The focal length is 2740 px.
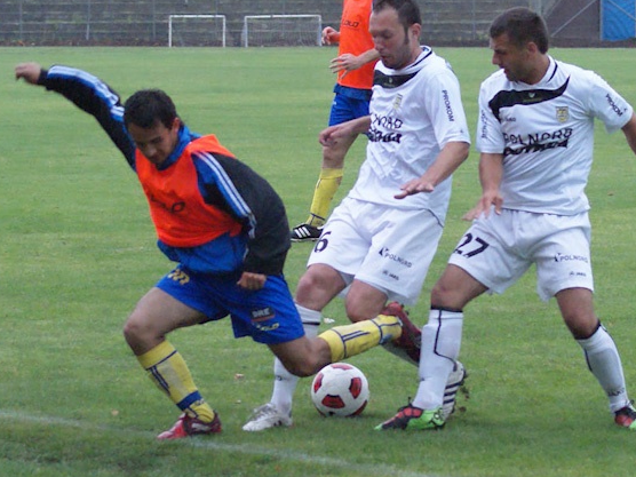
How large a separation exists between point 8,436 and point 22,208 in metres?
13.6

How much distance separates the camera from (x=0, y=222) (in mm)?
23997

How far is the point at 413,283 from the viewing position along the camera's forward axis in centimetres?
1291

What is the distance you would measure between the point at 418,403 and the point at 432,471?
1.37 metres

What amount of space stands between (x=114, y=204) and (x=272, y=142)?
9.64m

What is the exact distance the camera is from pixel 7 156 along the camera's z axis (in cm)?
3318

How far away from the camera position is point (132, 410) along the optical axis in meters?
13.0

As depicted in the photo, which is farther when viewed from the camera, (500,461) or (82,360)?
(82,360)

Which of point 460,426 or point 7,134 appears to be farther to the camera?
point 7,134

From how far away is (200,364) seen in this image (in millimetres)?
14888

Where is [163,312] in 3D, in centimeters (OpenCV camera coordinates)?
(-66, 32, 1173)

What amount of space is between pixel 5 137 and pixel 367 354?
2212 cm

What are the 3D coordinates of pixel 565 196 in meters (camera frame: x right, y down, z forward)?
(1.12, -0.19, 12.40)

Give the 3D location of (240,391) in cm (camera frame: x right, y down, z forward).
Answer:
(-39, 77, 1376)

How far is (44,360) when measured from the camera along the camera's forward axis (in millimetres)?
14834

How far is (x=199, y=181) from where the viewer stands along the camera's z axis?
1119 cm

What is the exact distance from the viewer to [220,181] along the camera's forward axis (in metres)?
11.1

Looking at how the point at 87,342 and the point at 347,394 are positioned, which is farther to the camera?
the point at 87,342

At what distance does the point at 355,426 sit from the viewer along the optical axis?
12.5 meters

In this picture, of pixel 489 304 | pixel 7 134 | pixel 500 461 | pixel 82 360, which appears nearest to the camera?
pixel 500 461

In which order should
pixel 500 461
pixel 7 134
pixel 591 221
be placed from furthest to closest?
pixel 7 134 > pixel 591 221 > pixel 500 461

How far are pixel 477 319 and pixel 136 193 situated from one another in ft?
35.0

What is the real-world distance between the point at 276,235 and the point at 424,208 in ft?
6.33
